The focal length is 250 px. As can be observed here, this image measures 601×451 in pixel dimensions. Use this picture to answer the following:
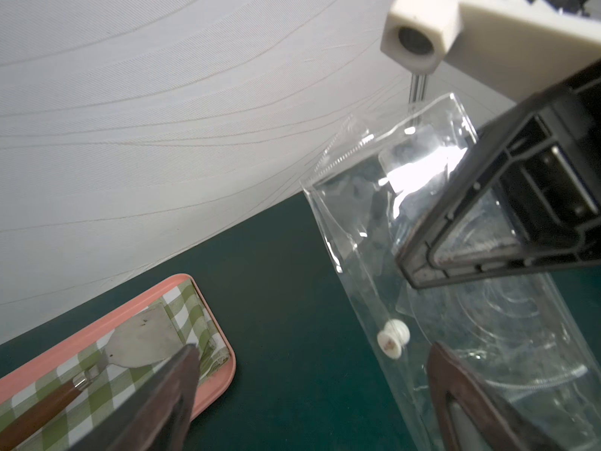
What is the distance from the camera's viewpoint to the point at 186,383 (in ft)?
0.286

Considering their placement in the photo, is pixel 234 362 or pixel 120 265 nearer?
pixel 234 362

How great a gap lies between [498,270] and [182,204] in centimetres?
47.8

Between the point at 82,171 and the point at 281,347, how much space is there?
36.3cm

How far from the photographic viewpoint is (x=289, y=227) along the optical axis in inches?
20.49

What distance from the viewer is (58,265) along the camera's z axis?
405 millimetres

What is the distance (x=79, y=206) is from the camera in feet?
1.274

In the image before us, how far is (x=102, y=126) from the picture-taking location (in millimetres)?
361

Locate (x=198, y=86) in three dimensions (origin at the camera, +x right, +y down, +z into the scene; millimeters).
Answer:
(-161, -207, 404)

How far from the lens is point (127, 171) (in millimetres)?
402

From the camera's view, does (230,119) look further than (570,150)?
Yes

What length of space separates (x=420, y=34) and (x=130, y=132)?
0.418 m

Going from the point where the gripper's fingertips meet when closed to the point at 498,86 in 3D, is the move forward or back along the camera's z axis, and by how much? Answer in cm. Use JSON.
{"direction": "forward", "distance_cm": 1.8}

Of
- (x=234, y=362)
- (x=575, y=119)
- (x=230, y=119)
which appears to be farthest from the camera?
(x=230, y=119)

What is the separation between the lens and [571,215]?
0.301 feet

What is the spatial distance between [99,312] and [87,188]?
19.1cm

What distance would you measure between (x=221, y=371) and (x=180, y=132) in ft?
1.122

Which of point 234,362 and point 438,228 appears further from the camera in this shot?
point 234,362

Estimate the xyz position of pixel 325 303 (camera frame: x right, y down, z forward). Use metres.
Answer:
(0.039, 0.111, 0.388)

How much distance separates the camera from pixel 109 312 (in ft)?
1.416

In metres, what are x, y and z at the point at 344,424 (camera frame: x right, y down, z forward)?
(0.049, 0.204, 0.280)

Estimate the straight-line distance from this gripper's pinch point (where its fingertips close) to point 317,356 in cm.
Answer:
26.3

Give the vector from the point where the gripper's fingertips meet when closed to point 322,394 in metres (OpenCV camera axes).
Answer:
(0.022, 0.139, 0.206)

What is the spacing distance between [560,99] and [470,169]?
0.116 feet

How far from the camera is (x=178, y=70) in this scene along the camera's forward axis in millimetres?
380

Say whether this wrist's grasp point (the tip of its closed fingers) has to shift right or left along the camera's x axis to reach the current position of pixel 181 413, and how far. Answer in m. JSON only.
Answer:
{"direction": "left", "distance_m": 0.044}

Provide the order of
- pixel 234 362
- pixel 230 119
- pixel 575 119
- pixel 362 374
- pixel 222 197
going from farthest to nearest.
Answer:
pixel 222 197 > pixel 230 119 > pixel 234 362 > pixel 362 374 > pixel 575 119
